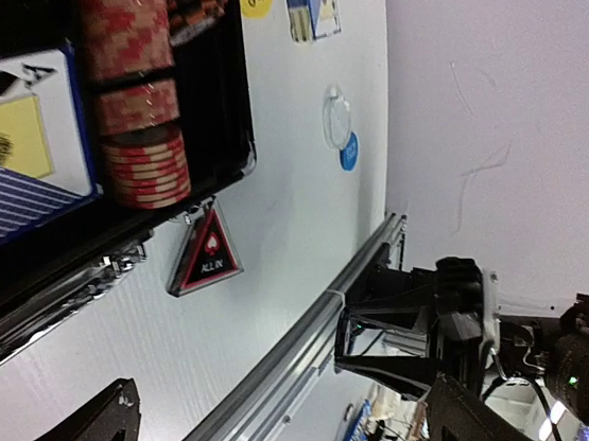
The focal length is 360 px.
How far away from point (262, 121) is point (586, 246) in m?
0.652

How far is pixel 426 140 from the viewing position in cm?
62.7

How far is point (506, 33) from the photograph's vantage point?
19.20 inches

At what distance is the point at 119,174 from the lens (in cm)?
13.7

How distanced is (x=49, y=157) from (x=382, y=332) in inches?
10.41

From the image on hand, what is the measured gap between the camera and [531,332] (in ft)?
0.735

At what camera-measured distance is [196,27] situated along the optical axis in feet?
0.519

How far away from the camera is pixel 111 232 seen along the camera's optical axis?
131 mm

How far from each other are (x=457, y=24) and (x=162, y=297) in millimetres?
617

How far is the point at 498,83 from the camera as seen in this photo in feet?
1.729

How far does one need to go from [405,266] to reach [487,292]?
0.582 m

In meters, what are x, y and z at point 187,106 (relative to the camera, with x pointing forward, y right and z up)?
(0.185, -0.058, 0.062)

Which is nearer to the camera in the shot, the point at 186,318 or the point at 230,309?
the point at 186,318

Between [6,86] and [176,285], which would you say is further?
[176,285]

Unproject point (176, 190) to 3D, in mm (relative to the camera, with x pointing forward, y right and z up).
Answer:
(152, -51, 13)

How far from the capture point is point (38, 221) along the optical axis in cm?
11.3

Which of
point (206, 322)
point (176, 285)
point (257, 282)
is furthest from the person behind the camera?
point (257, 282)
